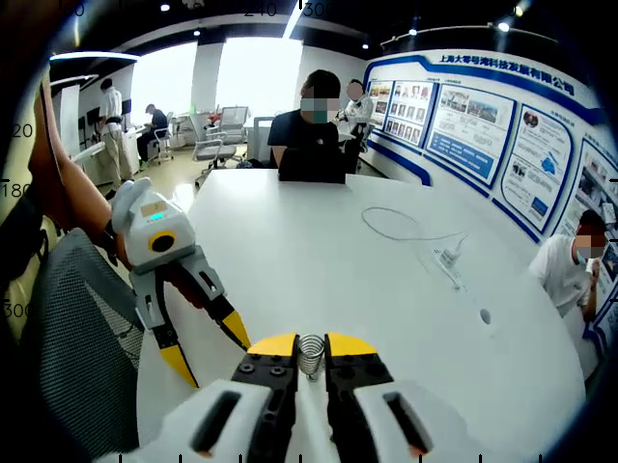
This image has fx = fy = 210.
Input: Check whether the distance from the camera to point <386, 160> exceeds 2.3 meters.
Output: yes
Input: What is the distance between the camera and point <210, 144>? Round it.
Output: 2.0 meters
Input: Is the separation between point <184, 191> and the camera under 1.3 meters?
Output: no
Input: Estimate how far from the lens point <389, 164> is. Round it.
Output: 3.2 meters
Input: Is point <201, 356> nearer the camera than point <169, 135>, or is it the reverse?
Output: point <201, 356>
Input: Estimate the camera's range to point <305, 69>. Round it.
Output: 3.2 meters
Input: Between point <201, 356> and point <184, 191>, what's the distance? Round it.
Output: 2.4 meters
